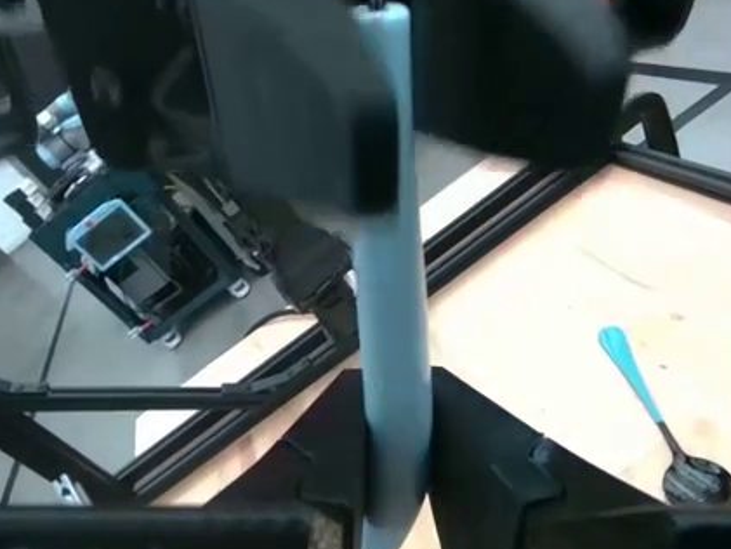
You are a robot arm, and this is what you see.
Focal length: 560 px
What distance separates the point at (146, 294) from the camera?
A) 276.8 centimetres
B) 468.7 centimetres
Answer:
A)
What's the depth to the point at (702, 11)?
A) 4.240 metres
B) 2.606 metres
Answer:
B)
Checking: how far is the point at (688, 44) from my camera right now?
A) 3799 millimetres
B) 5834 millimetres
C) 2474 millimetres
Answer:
C)
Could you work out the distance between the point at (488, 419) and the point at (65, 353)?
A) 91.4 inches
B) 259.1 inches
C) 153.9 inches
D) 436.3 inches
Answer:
C)
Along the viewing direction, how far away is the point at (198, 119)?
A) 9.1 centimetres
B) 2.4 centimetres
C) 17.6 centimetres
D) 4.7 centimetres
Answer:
A)
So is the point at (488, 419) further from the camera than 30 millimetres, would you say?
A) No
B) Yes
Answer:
B)
